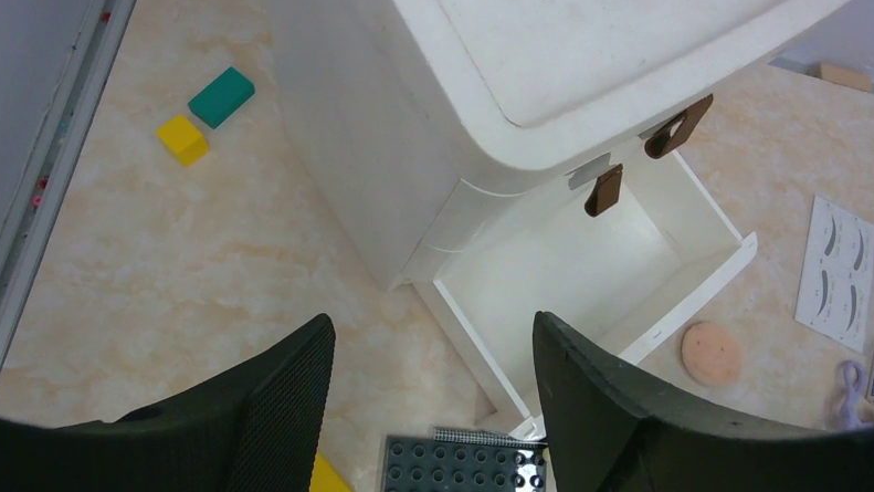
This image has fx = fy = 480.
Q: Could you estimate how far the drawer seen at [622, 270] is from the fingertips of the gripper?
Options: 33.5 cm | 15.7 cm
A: 33.5 cm
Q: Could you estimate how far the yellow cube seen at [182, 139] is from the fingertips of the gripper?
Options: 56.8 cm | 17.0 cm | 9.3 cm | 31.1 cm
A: 31.1 cm
